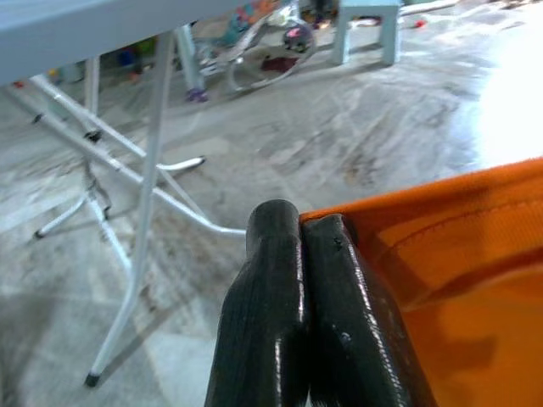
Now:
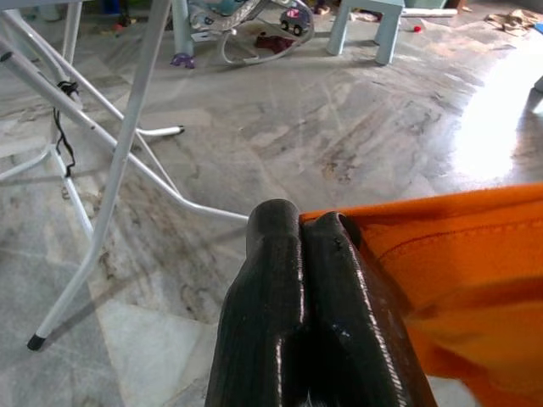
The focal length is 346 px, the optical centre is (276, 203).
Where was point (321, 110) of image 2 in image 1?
[334, 120]
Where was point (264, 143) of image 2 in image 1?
[283, 160]
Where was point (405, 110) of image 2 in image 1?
[420, 105]
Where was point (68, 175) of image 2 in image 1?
[105, 219]
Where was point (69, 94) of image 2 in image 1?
[95, 143]
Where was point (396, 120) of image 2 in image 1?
[412, 116]
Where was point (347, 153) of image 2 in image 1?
[367, 157]
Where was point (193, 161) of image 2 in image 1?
[217, 188]
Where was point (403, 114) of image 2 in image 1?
[418, 109]
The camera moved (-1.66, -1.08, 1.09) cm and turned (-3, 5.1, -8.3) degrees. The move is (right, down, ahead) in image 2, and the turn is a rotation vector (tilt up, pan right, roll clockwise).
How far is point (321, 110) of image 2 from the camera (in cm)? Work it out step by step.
In image 1: (334, 120)
Lens distortion: small
Without the rotation = (334, 120) rotated by (3, -5.1, 8.3) degrees = (316, 109)
Parallax in x = 316 − 321 = -5 px, too small to triangulate
Depth ≈ 141.7 cm
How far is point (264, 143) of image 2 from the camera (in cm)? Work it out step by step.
In image 1: (283, 160)
Lens distortion: small
Without the rotation = (283, 160) rotated by (3, -5.1, 8.3) degrees = (260, 141)
Parallax in x = 260 − 264 = -4 px, too small to triangulate
Depth ≈ 124.7 cm
